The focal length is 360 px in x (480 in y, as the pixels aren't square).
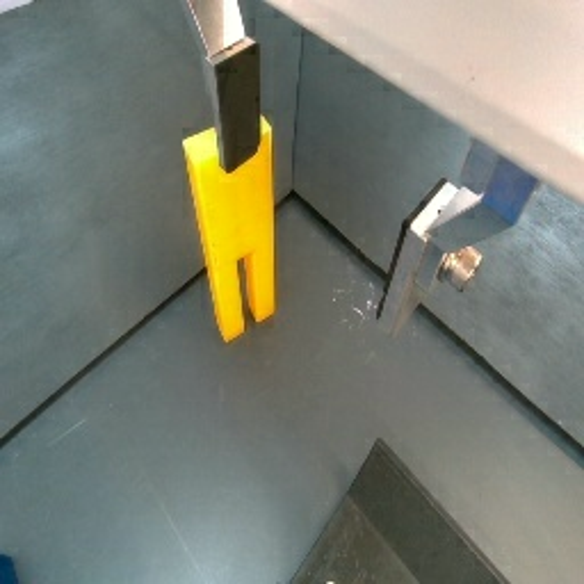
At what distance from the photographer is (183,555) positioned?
0.25 metres

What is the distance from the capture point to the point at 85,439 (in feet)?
0.94

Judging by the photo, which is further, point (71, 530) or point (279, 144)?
point (279, 144)

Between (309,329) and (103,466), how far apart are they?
0.624 ft

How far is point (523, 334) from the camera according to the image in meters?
0.30

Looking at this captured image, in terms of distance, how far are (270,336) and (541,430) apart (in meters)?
0.24

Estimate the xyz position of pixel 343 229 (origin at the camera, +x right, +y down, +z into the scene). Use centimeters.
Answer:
(6.2, -5.2, 38.1)

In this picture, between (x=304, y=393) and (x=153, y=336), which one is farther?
(x=153, y=336)

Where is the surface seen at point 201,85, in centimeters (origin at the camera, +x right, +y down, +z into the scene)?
(-8.2, -15.5, 35.1)

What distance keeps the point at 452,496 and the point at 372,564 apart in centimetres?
7.6

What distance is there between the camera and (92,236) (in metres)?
0.31

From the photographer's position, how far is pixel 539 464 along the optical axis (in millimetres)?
279

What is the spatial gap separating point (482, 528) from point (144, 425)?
0.871ft

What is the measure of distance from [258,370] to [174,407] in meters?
0.07

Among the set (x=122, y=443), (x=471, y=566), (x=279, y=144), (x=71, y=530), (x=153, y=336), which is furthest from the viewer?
(x=279, y=144)

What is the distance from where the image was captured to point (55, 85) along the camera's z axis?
0.29 meters

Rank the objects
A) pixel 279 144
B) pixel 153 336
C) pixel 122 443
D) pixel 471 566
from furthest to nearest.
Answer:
pixel 279 144 → pixel 153 336 → pixel 122 443 → pixel 471 566

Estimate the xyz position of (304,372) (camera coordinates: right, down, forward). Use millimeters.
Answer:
(17, 52, 315)

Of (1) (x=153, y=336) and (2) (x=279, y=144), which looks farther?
(2) (x=279, y=144)

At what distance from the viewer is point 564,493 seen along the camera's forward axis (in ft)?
0.88

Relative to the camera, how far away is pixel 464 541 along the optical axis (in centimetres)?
22.0

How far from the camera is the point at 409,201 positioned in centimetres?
34.5

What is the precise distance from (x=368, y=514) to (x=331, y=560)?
0.04m
